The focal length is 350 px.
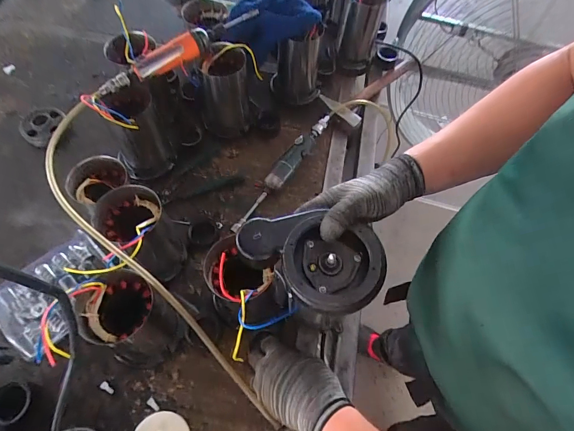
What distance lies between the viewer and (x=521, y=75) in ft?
1.373

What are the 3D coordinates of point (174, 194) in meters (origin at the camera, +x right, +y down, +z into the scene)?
(-0.223, -0.042, 0.692)

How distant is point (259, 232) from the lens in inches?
15.99

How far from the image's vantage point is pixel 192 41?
24.14 inches

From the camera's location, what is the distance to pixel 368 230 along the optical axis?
404mm

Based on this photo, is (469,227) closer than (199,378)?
Yes

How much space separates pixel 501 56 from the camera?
1107 mm

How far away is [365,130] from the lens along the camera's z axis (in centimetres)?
83.9

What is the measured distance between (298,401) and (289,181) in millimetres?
403

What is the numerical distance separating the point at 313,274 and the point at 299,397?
0.545 ft

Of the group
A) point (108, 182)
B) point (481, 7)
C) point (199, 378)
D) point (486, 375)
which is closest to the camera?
point (486, 375)

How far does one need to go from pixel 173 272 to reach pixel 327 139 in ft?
1.378

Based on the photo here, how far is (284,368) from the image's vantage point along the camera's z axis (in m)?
0.460

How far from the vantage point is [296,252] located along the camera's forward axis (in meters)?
0.415

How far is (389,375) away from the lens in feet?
4.234

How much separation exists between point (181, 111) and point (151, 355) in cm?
48.7

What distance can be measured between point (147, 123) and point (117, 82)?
0.283ft

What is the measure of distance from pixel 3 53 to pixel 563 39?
1554mm

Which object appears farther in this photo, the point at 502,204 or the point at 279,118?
the point at 279,118

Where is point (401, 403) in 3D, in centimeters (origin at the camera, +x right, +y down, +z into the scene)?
(38.1, 62.4, 115.8)

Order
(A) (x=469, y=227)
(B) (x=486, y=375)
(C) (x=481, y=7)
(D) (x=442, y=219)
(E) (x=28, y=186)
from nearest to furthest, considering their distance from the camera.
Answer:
(B) (x=486, y=375), (A) (x=469, y=227), (E) (x=28, y=186), (C) (x=481, y=7), (D) (x=442, y=219)

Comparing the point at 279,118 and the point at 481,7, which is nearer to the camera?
the point at 279,118

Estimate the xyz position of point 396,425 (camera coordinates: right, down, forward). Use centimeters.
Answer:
(34.2, 65.7, 109.0)
